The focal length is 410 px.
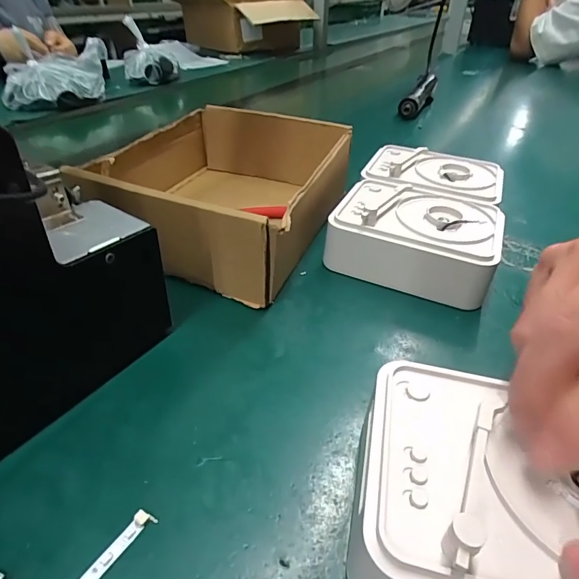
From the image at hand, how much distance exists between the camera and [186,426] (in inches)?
8.51

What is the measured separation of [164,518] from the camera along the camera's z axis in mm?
180

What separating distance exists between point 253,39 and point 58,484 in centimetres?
135.0

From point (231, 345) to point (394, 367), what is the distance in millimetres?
110

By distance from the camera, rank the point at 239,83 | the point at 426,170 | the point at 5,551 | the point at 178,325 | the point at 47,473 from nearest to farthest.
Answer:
1. the point at 5,551
2. the point at 47,473
3. the point at 178,325
4. the point at 426,170
5. the point at 239,83

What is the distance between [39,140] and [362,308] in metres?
0.72

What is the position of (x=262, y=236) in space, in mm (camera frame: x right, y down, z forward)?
(-17, -33, 253)

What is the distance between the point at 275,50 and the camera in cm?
130.8

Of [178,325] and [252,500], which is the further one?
[178,325]

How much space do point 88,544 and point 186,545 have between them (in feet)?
0.13

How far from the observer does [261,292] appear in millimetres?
282

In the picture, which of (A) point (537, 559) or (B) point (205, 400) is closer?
(A) point (537, 559)

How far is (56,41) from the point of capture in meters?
1.01

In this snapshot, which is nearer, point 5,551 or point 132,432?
point 5,551

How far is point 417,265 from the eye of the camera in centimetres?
29.5

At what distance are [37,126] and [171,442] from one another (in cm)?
71.9

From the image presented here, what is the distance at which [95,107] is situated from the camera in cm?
75.0

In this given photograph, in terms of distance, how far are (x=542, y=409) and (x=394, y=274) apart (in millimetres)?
165

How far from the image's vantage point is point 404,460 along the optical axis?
0.535 ft

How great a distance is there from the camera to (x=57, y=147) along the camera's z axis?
747 mm

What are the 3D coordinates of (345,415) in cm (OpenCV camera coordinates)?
(3.1, 7.0, 22.7)

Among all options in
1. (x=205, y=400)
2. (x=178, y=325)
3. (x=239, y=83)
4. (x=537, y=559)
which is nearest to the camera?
(x=537, y=559)

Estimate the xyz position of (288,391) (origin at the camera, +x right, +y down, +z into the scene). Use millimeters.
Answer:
(-1, 60, 239)
